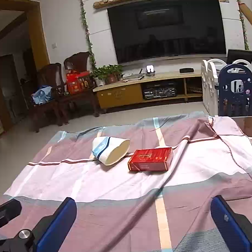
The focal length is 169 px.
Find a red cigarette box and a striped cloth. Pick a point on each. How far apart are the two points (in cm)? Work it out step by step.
Red cigarette box: pixel (150, 159), depth ≈ 35.2 cm
Striped cloth: pixel (161, 206), depth ≈ 27.9 cm
Offset across the image ≈ 7.8 cm
Depth offset = 35.2 − 27.9 = 7.3 cm
Straight-line distance = √(offset across the image² + depth offset²) = √(7.8² + 7.3²) = 10.7 cm
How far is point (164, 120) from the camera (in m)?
0.571
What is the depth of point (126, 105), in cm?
234.6
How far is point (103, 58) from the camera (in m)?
2.324
